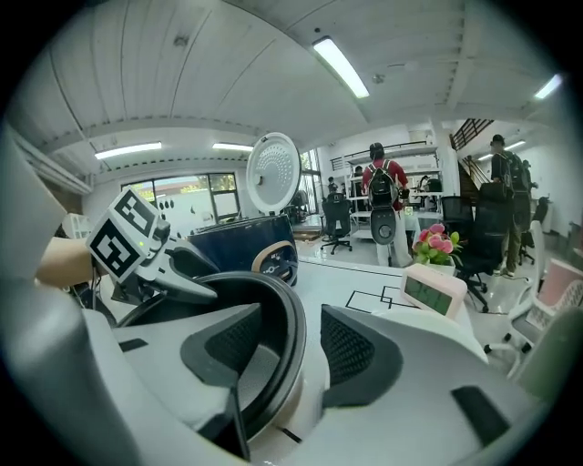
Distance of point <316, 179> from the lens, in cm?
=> About 515.8 centimetres from the camera.
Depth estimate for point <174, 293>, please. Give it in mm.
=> 141 millimetres.
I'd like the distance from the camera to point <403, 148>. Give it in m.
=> Estimated at 1.895 metres.
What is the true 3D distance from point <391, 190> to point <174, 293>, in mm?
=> About 1830 millimetres.
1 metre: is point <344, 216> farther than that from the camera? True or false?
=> True.
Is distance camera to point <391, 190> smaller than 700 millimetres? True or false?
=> False.
